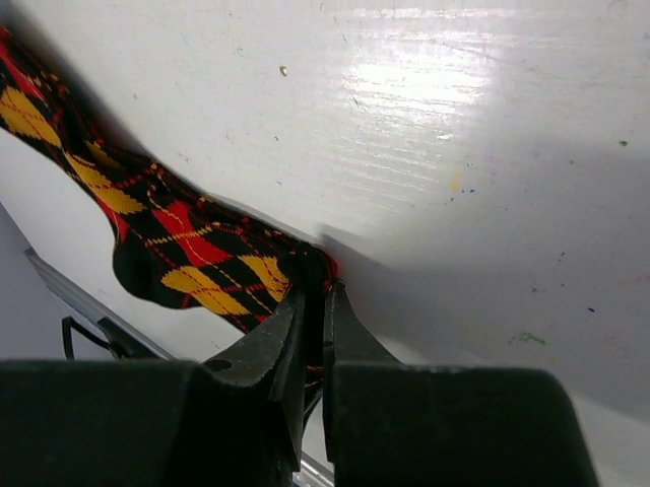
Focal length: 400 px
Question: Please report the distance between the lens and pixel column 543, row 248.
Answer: I'd say 9.4 cm.

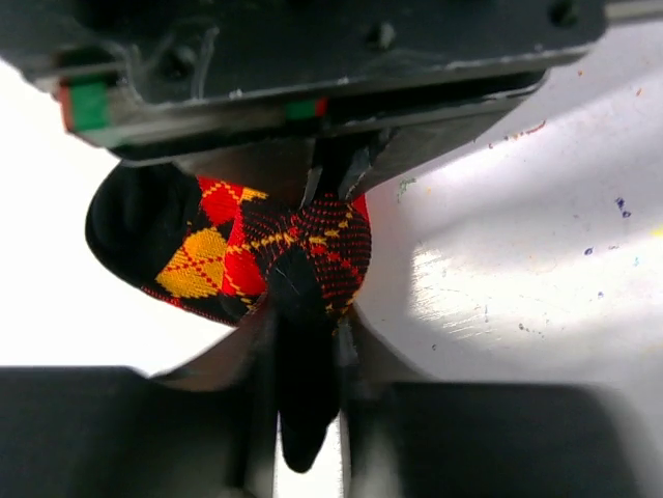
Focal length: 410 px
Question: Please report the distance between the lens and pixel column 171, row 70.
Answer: I'd say 3.9 cm.

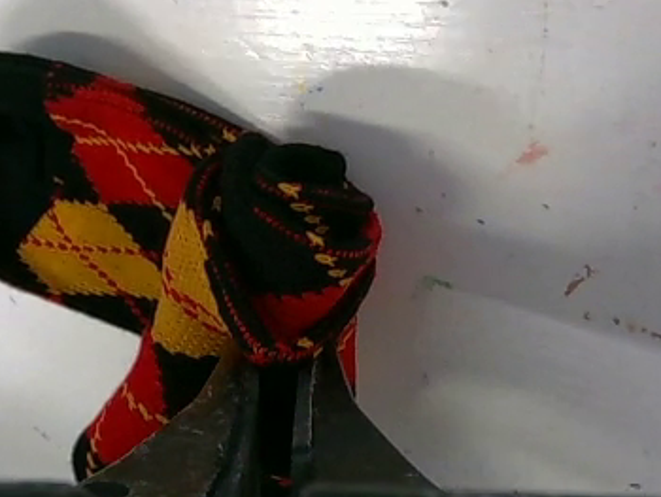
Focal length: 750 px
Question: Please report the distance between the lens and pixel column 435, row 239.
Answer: I'd say 15.3 cm.

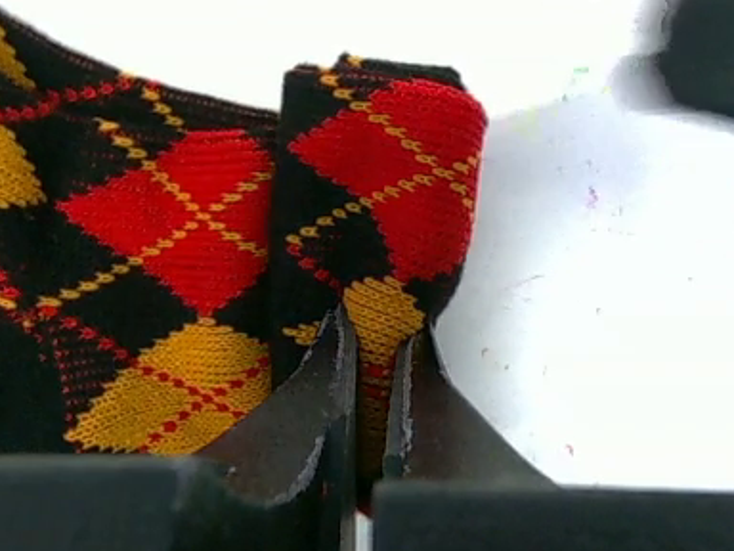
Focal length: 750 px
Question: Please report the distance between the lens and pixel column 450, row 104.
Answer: I'd say 12.7 cm.

